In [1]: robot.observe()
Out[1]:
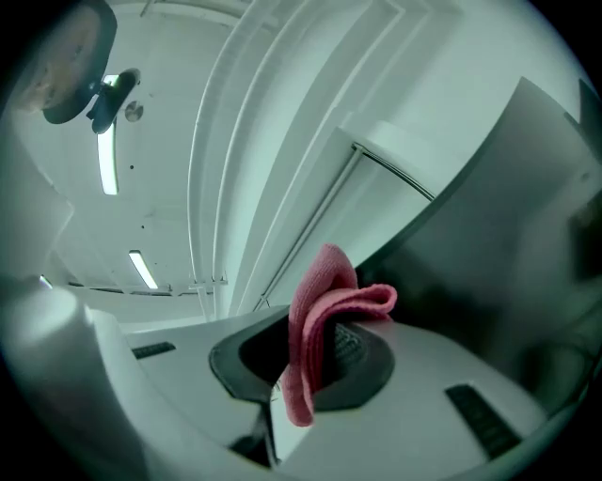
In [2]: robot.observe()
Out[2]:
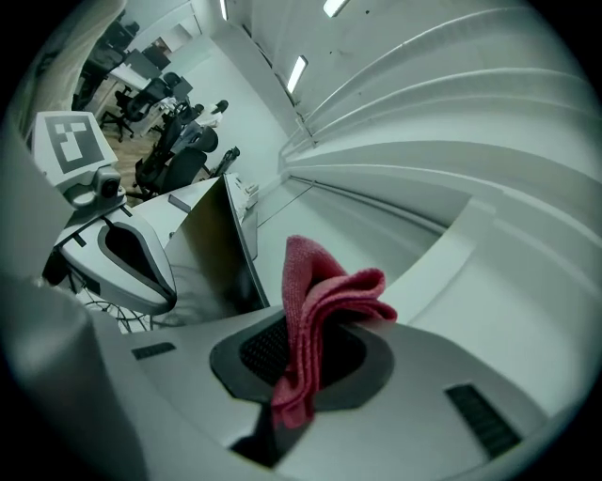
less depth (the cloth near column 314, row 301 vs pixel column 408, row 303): the cloth near column 314, row 301
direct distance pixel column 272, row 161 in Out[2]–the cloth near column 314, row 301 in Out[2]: 415.3 centimetres
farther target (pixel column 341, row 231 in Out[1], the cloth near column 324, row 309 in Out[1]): pixel column 341, row 231 in Out[1]
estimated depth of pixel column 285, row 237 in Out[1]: 98.9 centimetres
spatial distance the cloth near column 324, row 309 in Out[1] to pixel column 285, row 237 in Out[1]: 92.5 centimetres
